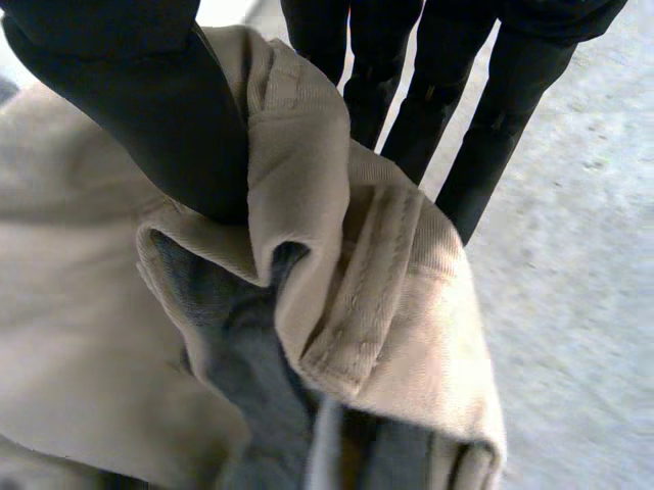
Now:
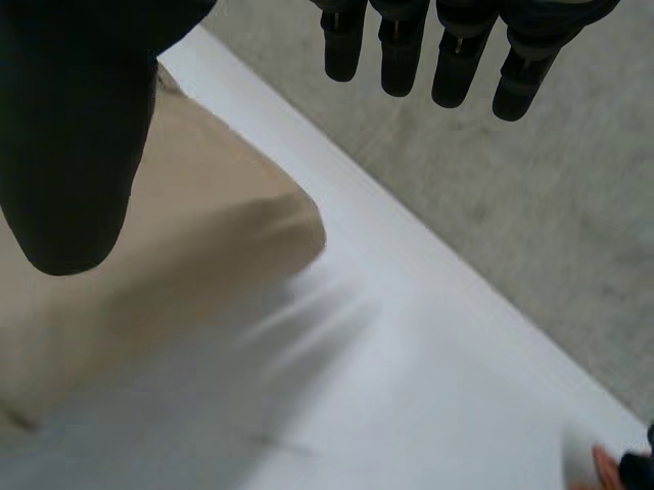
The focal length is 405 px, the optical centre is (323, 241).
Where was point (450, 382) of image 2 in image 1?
out of view
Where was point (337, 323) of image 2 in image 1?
out of view
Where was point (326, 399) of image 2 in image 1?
out of view
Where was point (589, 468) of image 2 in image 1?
out of view
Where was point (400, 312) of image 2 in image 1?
out of view
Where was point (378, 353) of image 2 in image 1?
out of view
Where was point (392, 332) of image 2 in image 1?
out of view
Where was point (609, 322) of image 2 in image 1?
out of view
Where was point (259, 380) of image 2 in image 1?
out of view
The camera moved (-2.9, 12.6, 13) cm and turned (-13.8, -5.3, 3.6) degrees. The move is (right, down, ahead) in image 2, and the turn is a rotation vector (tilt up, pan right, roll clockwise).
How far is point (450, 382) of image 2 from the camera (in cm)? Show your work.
Match in image 1: out of view, so can't triangulate
Depth by eye ~ 33.9 cm
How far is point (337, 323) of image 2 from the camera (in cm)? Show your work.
Match in image 1: out of view, so can't triangulate
Depth by eye ~ 30.8 cm
